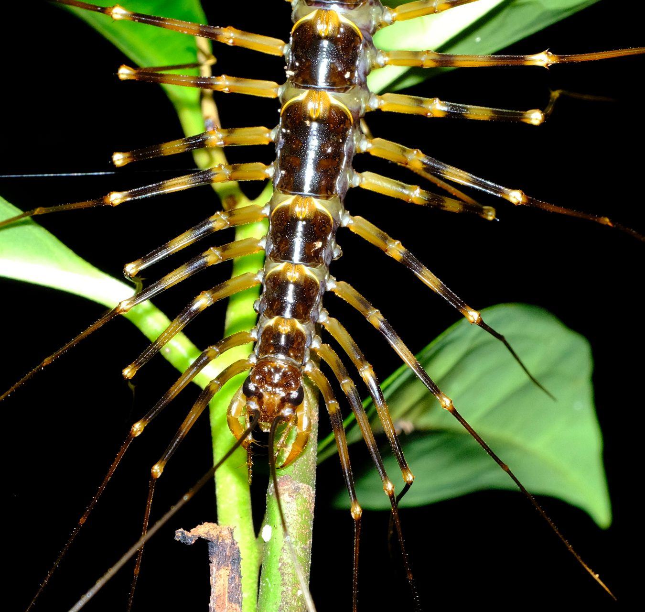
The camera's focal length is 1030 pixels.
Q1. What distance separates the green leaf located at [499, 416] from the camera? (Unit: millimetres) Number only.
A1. 89

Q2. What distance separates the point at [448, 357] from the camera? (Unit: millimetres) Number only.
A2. 88

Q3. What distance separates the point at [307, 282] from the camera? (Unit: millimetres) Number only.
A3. 81

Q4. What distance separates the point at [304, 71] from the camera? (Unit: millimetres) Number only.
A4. 78

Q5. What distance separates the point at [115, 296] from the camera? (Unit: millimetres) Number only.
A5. 81

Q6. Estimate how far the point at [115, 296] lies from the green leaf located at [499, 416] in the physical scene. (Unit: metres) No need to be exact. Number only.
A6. 0.03

